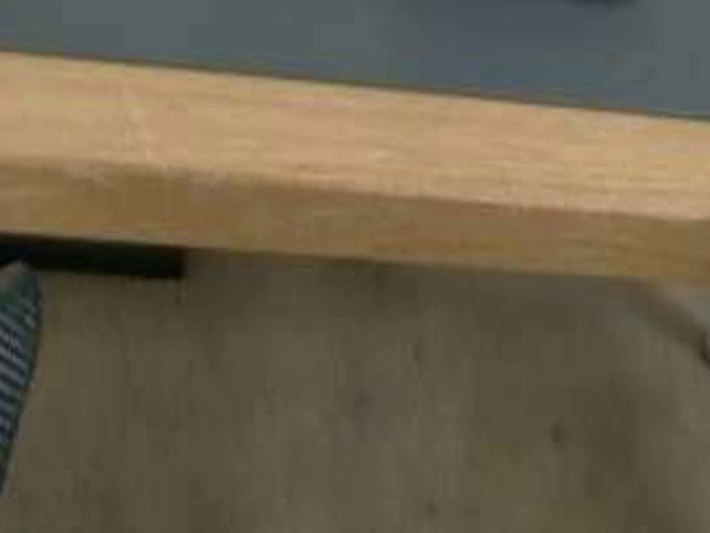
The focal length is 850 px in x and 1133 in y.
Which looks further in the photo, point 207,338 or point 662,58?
point 207,338

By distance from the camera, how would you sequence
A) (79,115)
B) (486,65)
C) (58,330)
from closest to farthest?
1. (79,115)
2. (486,65)
3. (58,330)

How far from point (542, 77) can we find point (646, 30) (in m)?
0.050

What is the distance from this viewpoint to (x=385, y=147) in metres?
0.231

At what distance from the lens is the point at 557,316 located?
48.76 inches

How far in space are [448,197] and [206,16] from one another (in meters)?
0.085

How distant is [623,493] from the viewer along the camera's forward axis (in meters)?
1.095

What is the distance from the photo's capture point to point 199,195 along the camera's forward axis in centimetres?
21.7

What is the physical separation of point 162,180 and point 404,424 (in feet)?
2.948

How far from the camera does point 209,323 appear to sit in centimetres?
111.5

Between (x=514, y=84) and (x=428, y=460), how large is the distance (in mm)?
839

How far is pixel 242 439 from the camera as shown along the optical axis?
3.381ft

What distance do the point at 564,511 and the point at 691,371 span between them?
298 millimetres

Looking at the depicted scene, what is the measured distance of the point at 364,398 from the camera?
1097 mm

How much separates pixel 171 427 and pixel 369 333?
0.287 metres

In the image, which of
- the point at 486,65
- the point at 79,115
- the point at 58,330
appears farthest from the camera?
the point at 58,330

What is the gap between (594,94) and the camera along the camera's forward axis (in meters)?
0.259

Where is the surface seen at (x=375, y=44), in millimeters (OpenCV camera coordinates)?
(6, -51, 256)

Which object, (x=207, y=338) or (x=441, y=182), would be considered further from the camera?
(x=207, y=338)

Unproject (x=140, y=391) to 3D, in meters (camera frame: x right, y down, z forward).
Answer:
(-0.264, 0.115, 1.039)

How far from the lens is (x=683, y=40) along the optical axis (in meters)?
0.284

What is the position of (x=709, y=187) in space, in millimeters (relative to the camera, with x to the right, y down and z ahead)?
(101, -17, 244)

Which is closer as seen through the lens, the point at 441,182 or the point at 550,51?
the point at 441,182
